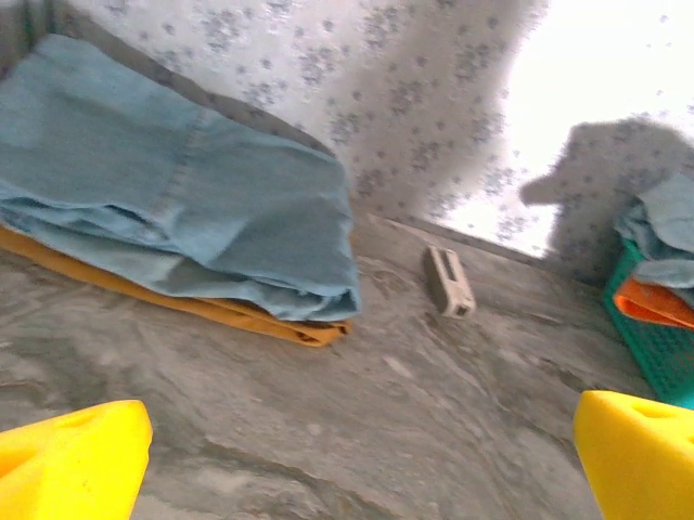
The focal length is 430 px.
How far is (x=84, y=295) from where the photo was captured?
1.218 ft

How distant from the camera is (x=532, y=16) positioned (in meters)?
0.47

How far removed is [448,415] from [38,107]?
47.4cm

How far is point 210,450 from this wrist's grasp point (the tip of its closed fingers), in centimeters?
26.9

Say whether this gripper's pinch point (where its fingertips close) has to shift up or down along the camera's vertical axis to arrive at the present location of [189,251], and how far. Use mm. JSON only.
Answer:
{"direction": "up", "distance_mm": 43}

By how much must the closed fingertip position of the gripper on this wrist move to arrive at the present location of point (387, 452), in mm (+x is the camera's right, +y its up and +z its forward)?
(29, -128, 268)

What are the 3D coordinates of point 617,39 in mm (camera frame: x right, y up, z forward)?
(303, 253, 480)

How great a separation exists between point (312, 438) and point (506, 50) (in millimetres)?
468

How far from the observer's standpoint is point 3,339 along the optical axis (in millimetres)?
323

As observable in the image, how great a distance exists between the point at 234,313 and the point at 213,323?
25mm

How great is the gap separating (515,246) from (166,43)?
0.56 meters

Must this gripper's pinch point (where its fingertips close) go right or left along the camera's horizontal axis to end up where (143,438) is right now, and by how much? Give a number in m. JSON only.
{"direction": "left", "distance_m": 0.047}

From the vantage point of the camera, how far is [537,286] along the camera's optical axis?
0.62 metres

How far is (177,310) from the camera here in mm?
392

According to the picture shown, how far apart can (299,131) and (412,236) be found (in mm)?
212

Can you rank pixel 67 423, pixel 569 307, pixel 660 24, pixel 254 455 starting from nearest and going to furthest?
1. pixel 67 423
2. pixel 254 455
3. pixel 660 24
4. pixel 569 307

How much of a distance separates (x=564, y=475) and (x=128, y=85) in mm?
588

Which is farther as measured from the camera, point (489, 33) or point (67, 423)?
point (489, 33)

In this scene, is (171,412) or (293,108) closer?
(171,412)

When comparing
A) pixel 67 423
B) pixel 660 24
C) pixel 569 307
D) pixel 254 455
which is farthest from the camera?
pixel 569 307

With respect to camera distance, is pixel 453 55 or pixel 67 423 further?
pixel 453 55

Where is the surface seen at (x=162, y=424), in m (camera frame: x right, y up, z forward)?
(-0.143, -0.123, 0.317)

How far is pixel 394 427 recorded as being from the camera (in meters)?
0.38

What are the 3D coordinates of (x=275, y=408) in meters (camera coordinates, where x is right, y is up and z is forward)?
(-0.064, -0.124, 0.356)

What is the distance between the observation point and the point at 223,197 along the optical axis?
0.41 meters

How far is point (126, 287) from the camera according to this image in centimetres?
37.5

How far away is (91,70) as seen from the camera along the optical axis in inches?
16.58
